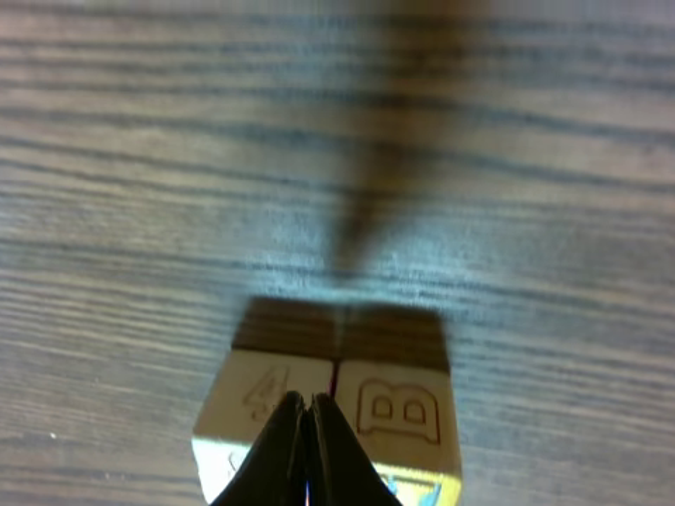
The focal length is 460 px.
Right now, the whitish marked block near (x=258, y=374) is 3 cm from the gripper tips.
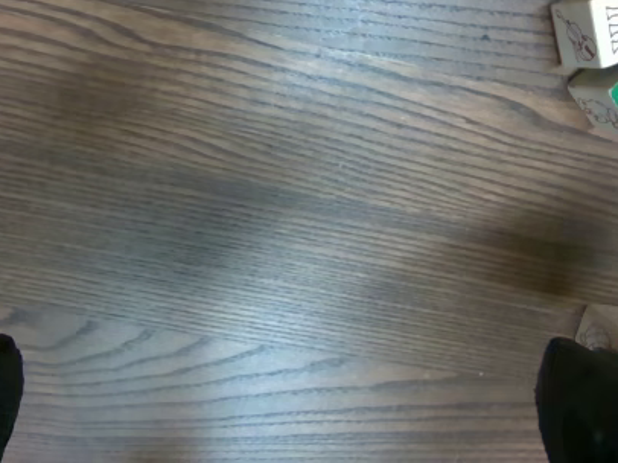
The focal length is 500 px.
Right now, the whitish marked block near (x=608, y=20) is 21 cm from the gripper tips.
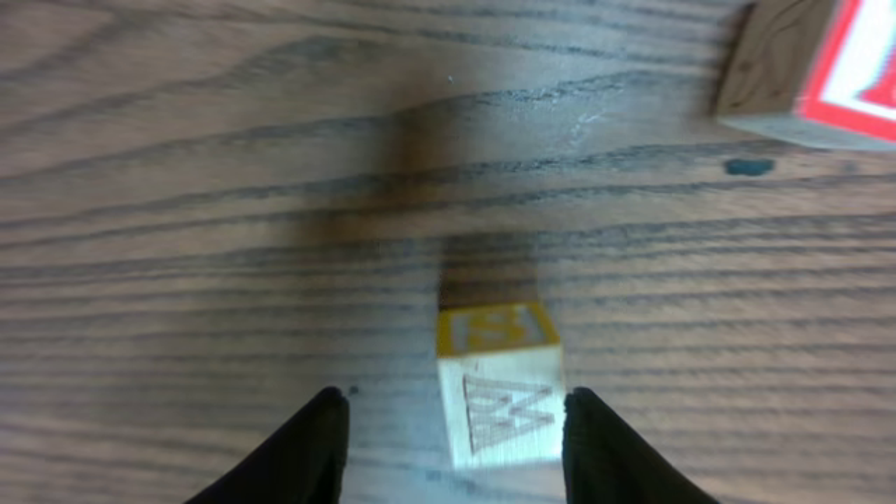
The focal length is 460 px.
Right now, the whitish marked block near (x=496, y=340) is 2 cm from the gripper tips.
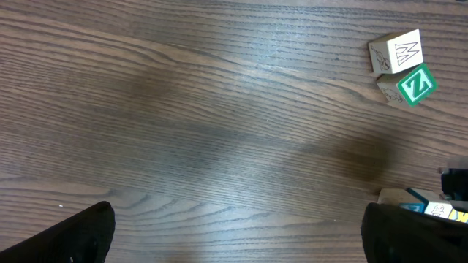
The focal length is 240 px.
Right now, the whitish marked block near (x=395, y=50) is 21 cm from the gripper tips.
